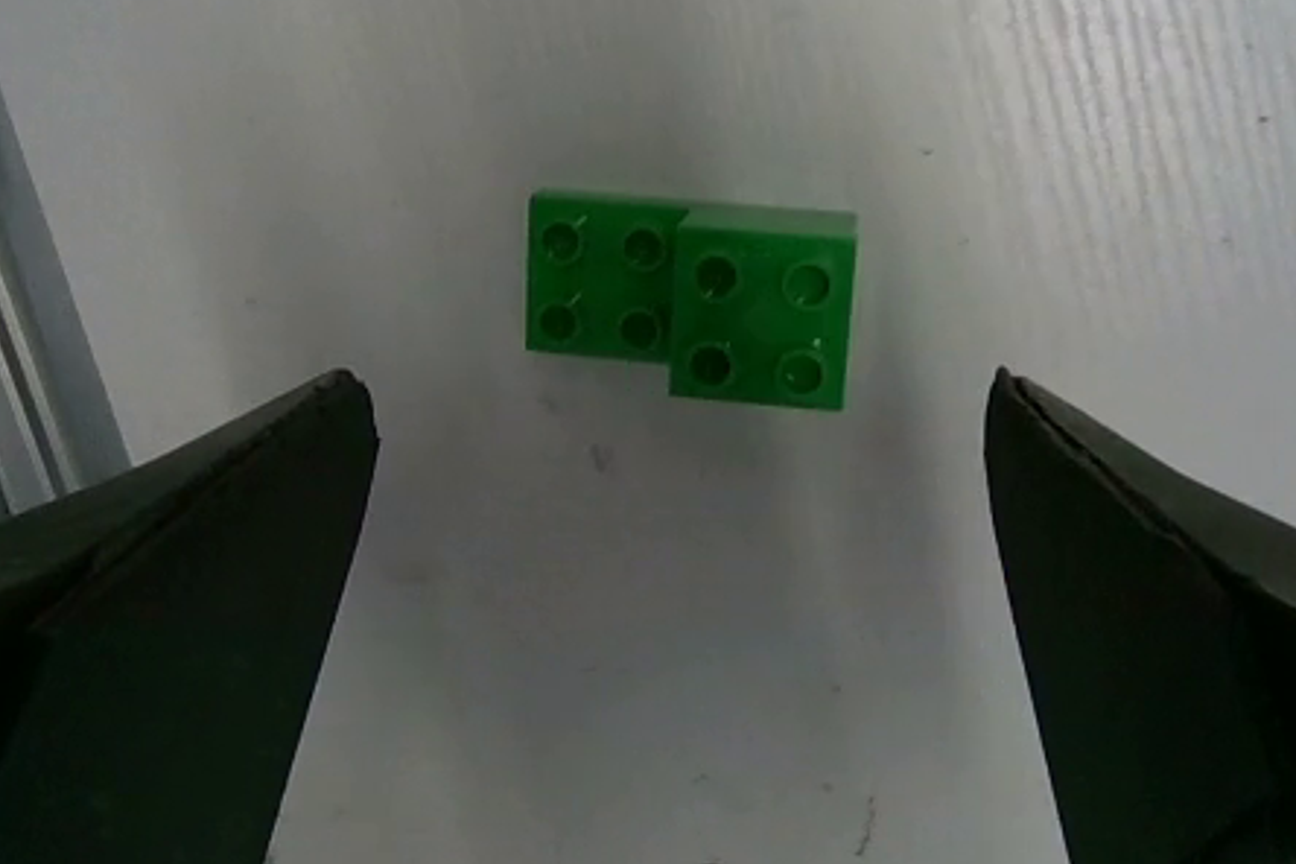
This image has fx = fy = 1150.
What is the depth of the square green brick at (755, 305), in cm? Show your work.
Actual size ~ 3.1 cm
Edges: (671, 298), (852, 313)
Size in the image = sqrt((852 - 671)**2 + (313 - 298)**2) = 182 px
Depth = focal length * actual size / size in the image = 1150 * 3.1 / 182 = 19.6 cm
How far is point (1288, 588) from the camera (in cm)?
8.1
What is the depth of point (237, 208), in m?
0.237
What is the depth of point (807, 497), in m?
0.237
